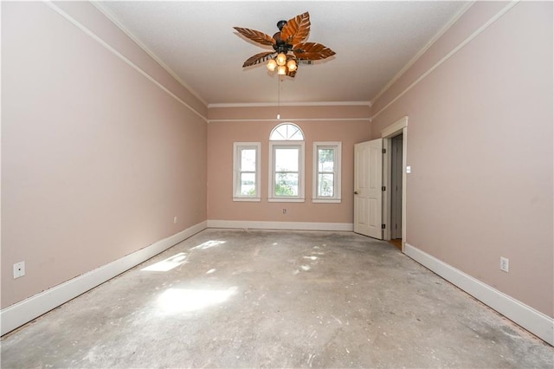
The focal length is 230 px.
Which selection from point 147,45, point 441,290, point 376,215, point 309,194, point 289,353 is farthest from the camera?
point 309,194

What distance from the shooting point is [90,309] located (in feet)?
6.55

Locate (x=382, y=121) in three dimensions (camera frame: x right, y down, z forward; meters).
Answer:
(2.16, -1.29, 4.62)

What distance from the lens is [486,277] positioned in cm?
216

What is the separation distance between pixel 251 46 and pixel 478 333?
3903mm

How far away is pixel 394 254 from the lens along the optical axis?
3.62 m

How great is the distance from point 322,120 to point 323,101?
432mm

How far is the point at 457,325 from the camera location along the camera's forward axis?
71.4 inches

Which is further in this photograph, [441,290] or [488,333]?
[441,290]

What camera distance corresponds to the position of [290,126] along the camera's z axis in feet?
18.0

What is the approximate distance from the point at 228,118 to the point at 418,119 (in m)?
4.01

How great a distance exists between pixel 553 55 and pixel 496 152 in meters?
0.77

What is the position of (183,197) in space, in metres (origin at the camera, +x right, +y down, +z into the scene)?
(-1.83, 0.26, 4.42)

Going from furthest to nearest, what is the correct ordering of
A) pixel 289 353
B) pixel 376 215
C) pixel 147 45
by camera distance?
pixel 376 215 > pixel 147 45 > pixel 289 353

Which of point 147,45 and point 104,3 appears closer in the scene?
point 104,3

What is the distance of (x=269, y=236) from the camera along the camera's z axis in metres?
4.77

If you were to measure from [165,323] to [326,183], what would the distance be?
4.38m

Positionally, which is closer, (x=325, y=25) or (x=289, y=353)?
(x=289, y=353)

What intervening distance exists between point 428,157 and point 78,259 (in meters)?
4.29

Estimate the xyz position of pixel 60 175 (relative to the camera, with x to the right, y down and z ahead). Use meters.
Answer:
(-1.98, -0.08, 2.06)

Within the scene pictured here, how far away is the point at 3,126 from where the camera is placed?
1650 millimetres

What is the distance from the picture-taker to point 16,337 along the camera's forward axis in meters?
1.62

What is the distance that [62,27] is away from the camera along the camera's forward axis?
2074 millimetres
